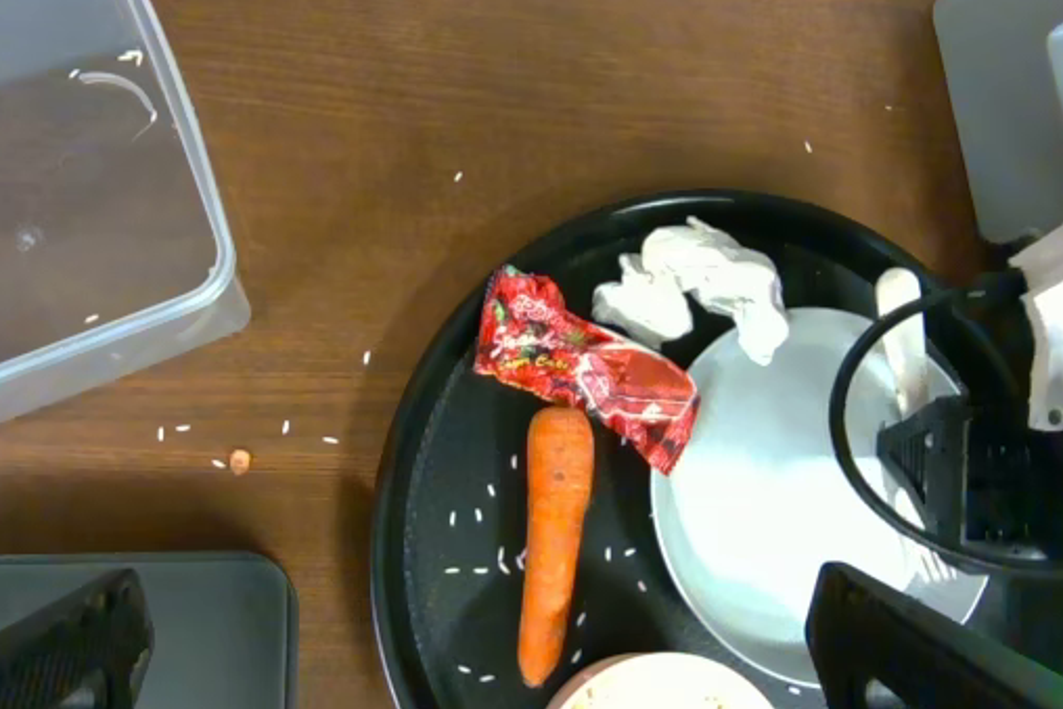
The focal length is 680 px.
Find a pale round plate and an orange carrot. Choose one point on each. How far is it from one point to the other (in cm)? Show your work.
Pale round plate: pixel (666, 693), depth ≈ 30.2 cm
Orange carrot: pixel (559, 452), depth ≈ 31.5 cm
Offset in the image plane ≈ 11.6 cm
Depth offset = 31.5 - 30.2 = 1.3 cm
Distance = √(offset in the image plane² + depth offset²) = √(11.6² + 1.3²) = 11.7 cm
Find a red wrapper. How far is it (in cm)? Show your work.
Position in the image: (551, 352)
Opposite edges: (484, 310), (694, 423)
Apparent size = √((694 - 484)² + (423 - 310)²) = 238 px
True size ≈ 11.4 cm
Depth = focal length × true size / apparent size = 680 × 11.4 / 238 = 32.6 cm
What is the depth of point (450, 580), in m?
0.325
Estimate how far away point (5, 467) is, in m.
0.311
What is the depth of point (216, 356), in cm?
33.2
